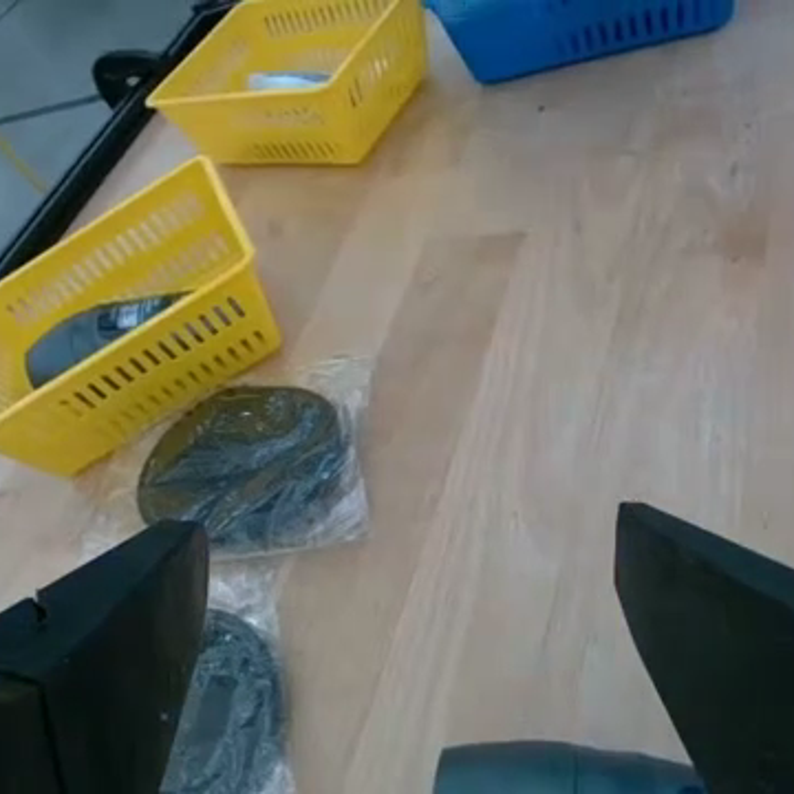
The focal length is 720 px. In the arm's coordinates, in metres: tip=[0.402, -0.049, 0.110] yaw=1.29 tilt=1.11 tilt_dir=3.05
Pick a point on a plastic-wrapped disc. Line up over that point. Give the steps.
Plastic-wrapped disc: pixel (252, 455)
Where the gripper would land: (533, 750)
Error right in the picture ≈ -0.093 m
Error up in the picture ≈ 0.122 m
Picture right, in the arm's axes = (cos(yaw), sin(yaw)) = (cos(1.29), sin(1.29)) = (0.277, 0.961)
Picture up, in the arm's axes = (-sin(yaw), cos(yaw)) = (-0.961, 0.277)
Move = error right * picture right + error up * picture up = -0.093 * (0.277, 0.961) + 0.122 * (-0.961, 0.277) = (-0.143, -0.056) m
Goal = tip + move = (0.402, -0.049) + (-0.143, -0.056) = (0.259, -0.105) m
Length of the move = sqrt((-0.143)^2 + (-0.056)^2) = 0.154 m
Lined up before moving (within 0.02 m)? 0.154 >= 0.02, so no
